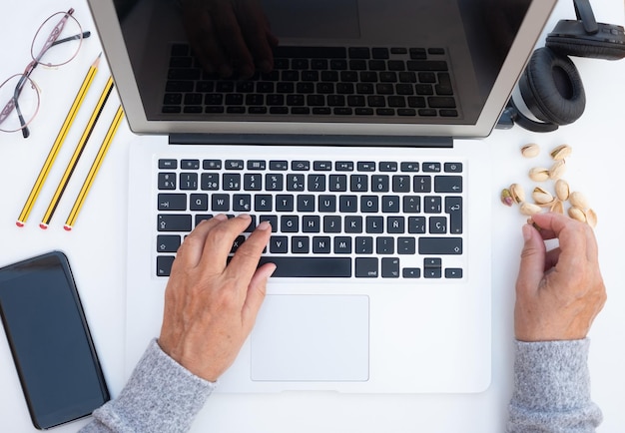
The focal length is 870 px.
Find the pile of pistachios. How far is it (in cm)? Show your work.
Location: (547, 194)
Opposite edges: (521, 154), (596, 219)
Apparent span = √((596 - 521)² + (219 - 154)²) = 99 px
True span ≈ 9.3 cm
Distance from the camera = focal length · true span / apparent span = 870 · 9.3 / 99 = 81.7 cm
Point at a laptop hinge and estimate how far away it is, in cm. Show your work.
Location: (307, 140)
Opposite edges: (169, 138), (452, 142)
Apparent span = √((452 - 169)² + (142 - 138)²) = 283 px
True span ≈ 25.7 cm
Distance from the camera = focal length · true span / apparent span = 870 · 25.7 / 283 = 79.0 cm
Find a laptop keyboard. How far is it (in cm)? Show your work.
Location: (325, 215)
Opposite edges: (158, 200), (460, 226)
Apparent span = √((460 - 158)² + (226 - 200)²) = 303 px
True span ≈ 27.3 cm
Distance from the camera = focal length · true span / apparent span = 870 · 27.3 / 303 = 78.4 cm
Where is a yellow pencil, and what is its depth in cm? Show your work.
Location: (59, 142)
Opposite edges: (19, 225), (101, 54)
Apparent span = √((101 - 19)² + (225 - 54)²) = 190 px
True span ≈ 17.5 cm
Distance from the camera = focal length · true span / apparent span = 870 · 17.5 / 190 = 80.1 cm
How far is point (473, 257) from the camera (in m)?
0.786
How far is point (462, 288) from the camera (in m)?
0.784
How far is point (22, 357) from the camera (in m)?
0.783
